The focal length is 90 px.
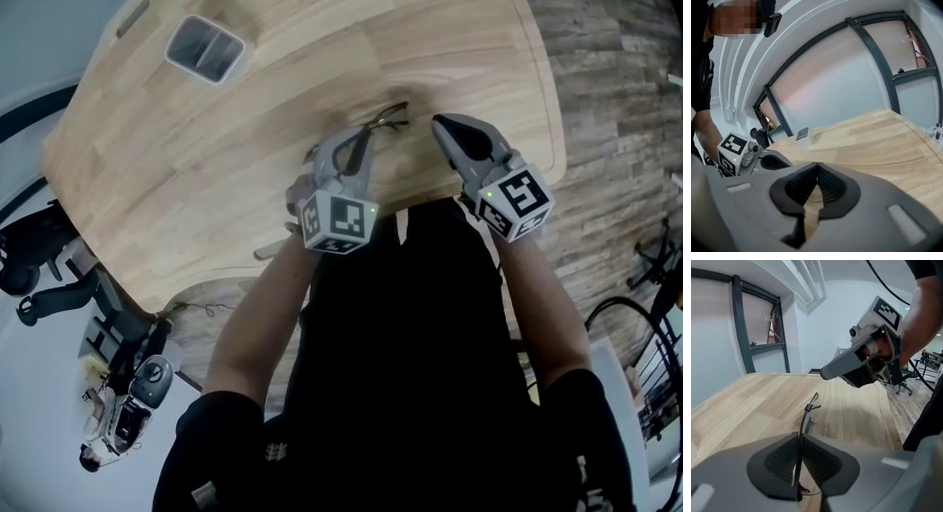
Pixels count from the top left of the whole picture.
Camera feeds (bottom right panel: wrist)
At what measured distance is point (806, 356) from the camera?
201.9cm

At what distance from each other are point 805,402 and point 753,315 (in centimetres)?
147.2

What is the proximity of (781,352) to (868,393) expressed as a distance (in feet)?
5.283

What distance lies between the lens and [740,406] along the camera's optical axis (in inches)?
8.81

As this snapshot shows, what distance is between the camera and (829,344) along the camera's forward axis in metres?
2.306

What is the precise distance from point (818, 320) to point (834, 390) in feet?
8.009

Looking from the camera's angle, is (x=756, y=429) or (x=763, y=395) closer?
(x=756, y=429)

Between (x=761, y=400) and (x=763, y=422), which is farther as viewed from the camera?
(x=761, y=400)

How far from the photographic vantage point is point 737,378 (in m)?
0.737

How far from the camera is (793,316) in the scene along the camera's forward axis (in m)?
1.309

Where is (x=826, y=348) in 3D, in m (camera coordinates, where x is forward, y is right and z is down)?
(2.366, 0.275, -0.992)

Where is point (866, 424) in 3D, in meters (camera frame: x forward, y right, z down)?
(0.190, 0.114, 0.085)

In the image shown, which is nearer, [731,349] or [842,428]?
[842,428]

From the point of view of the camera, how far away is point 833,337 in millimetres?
2219

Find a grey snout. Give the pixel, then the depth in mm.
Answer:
[847, 365], 145 mm

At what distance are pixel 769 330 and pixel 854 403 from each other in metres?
1.813

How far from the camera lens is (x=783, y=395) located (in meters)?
0.294

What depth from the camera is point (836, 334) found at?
2173mm
